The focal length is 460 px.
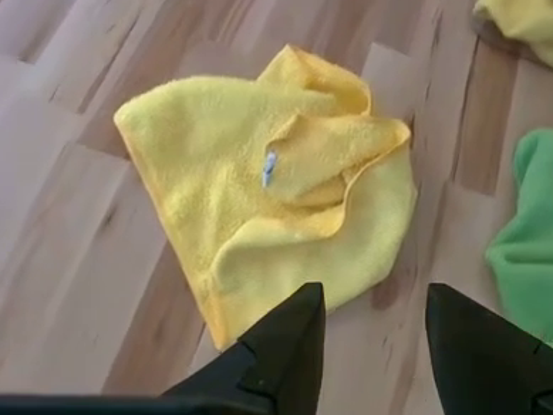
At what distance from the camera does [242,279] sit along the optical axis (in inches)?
12.05

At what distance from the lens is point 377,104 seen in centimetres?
37.1

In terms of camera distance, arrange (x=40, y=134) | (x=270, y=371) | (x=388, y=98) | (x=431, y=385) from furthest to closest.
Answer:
(x=388, y=98) > (x=40, y=134) > (x=431, y=385) > (x=270, y=371)

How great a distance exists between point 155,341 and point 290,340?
0.806 feet

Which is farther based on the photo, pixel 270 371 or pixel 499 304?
pixel 499 304

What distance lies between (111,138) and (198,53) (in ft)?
0.310

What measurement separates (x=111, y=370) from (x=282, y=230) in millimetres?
134

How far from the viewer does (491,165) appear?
1.184 feet

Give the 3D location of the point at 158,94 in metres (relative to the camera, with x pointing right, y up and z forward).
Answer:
(-0.079, 0.077, 0.332)

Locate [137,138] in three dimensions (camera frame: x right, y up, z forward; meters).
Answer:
(-0.092, 0.046, 0.326)

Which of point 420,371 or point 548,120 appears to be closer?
point 420,371

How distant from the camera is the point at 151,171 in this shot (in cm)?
32.8

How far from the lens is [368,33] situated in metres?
0.394

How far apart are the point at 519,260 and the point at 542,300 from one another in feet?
0.102

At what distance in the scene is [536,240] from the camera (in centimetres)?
31.6

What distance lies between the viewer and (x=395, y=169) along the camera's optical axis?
313mm

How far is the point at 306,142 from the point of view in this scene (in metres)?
0.315
